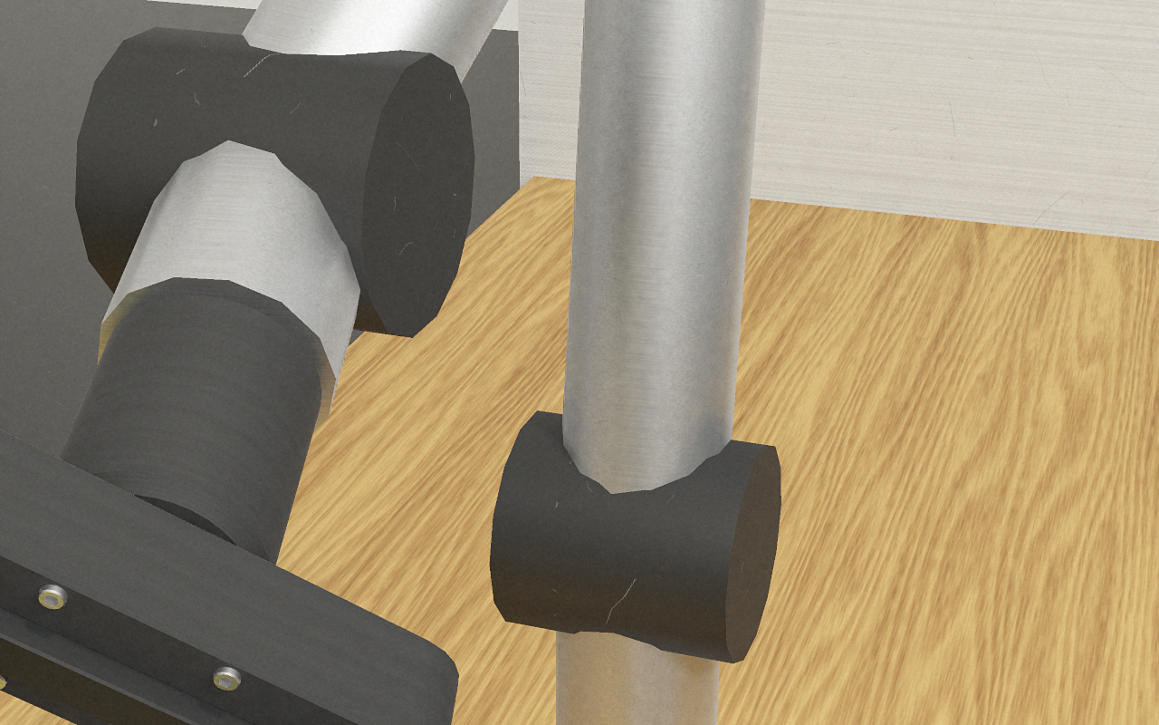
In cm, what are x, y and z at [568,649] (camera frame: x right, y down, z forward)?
(-0.3, 8.7, 60.2)

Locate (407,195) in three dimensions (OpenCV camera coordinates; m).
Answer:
(-0.040, -0.038, 0.452)

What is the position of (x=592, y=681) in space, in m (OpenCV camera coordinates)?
(0.004, 0.097, 0.597)

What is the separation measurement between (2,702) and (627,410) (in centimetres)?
40.6

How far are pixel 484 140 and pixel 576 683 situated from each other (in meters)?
3.43

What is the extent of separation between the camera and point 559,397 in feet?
3.73

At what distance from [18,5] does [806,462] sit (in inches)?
171.95

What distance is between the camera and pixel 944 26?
137.4 centimetres

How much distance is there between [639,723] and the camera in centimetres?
59.8

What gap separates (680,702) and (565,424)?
9.3 centimetres

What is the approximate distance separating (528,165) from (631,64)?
3.199ft

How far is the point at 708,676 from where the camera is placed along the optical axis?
60.4 cm

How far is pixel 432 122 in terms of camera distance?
18.13 inches

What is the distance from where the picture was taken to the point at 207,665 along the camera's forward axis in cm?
35.0

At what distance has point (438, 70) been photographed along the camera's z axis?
1.509 feet

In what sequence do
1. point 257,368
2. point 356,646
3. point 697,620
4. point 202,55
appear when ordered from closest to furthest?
point 356,646, point 257,368, point 202,55, point 697,620

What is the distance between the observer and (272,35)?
1.500 feet

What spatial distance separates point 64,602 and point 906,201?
1148 mm

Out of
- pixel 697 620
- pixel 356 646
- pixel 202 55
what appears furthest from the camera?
pixel 697 620

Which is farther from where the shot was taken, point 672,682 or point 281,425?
point 672,682

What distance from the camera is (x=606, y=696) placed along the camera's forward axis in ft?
1.96

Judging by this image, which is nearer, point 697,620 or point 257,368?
point 257,368

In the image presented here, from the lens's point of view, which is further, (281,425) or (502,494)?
(502,494)
